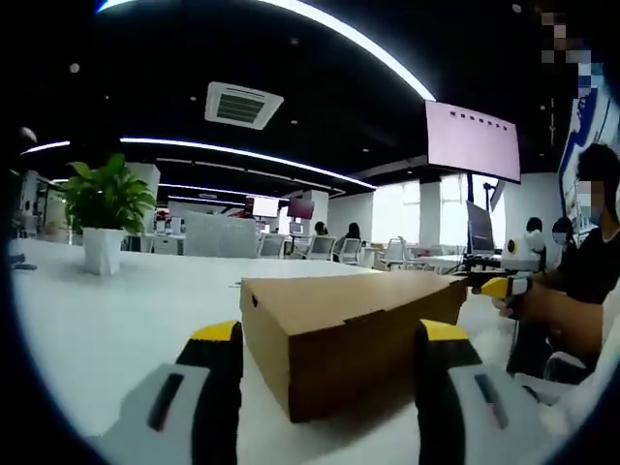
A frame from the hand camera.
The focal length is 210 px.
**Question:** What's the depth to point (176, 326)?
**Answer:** ~0.23 metres

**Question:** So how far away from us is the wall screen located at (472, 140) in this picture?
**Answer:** ~0.75 metres

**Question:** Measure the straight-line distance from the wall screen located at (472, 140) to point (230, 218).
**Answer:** ~1.42 metres

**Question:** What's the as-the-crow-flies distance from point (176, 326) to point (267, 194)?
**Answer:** ~6.14 metres

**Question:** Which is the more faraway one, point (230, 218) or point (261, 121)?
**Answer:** point (261, 121)

